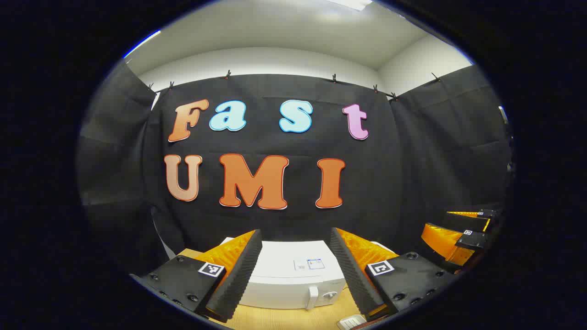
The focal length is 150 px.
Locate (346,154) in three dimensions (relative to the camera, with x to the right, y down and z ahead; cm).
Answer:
(29.6, -8.2, 76.4)

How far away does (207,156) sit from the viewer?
698mm

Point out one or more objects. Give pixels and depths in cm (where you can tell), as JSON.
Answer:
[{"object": "wooden table", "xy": [294, 319]}, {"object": "white microwave oven", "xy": [294, 274], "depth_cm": 28.1}, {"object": "white handle", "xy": [313, 297]}]

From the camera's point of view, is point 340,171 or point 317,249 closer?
point 317,249

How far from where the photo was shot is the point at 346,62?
3.939ft

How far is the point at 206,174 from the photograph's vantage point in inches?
27.36

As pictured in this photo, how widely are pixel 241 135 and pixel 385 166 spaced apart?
0.865m

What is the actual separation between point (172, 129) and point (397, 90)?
206.6 centimetres

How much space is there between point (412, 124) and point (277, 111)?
0.914 m

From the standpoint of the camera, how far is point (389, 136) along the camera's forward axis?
0.802m

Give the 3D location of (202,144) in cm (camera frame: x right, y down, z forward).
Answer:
(-50.7, -14.8, 70.0)

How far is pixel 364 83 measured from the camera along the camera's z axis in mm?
1199

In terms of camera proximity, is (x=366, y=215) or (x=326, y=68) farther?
(x=326, y=68)

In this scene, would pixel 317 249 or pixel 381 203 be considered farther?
pixel 381 203

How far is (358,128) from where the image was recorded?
79.7cm

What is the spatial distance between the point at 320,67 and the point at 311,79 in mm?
590

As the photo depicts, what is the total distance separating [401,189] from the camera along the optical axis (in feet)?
2.531

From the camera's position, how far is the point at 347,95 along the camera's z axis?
0.823m
